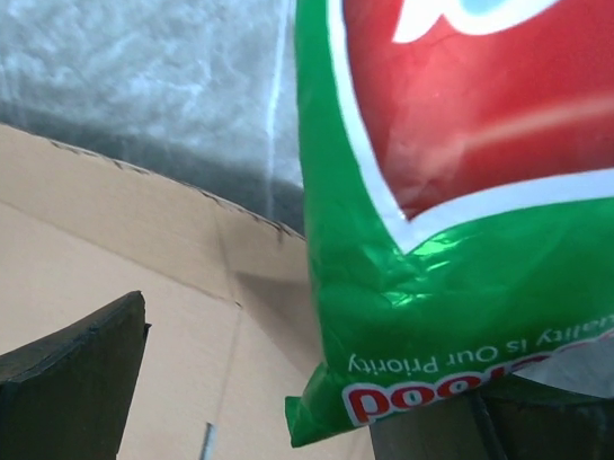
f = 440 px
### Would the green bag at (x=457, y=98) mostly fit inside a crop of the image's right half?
yes

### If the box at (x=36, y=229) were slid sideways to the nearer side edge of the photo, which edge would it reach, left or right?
left

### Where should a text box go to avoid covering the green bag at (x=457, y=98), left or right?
left

